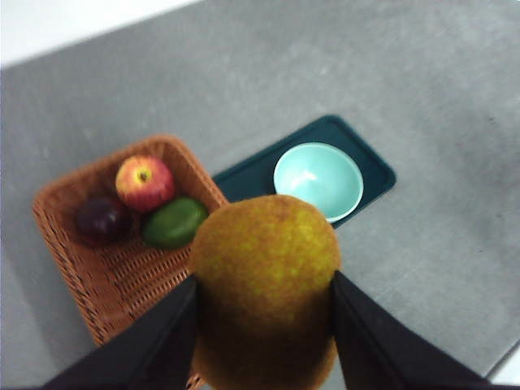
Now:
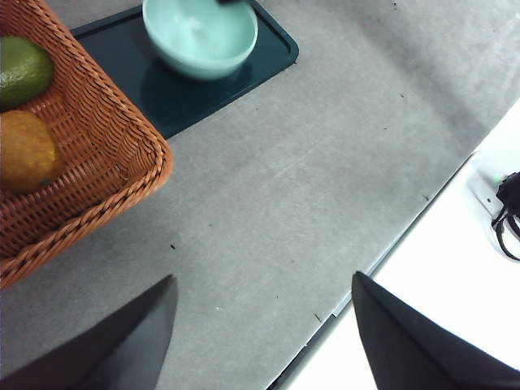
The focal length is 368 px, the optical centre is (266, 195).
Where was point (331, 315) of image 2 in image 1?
out of view
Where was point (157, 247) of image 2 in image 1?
hidden
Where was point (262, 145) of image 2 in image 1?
[362, 270]
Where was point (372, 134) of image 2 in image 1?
[468, 257]
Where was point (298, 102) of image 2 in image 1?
[395, 227]
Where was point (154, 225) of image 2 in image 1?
hidden
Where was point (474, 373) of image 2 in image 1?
on the gripper
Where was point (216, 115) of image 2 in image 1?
hidden
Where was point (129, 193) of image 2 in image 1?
hidden
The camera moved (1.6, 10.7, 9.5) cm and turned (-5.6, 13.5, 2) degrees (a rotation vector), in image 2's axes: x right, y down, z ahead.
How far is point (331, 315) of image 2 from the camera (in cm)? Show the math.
In image 1: out of view, so can't triangulate
Estimated depth ≈ 37.6 cm
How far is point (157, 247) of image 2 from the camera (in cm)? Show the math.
In image 1: hidden, so can't triangulate
Estimated depth ≈ 35.0 cm
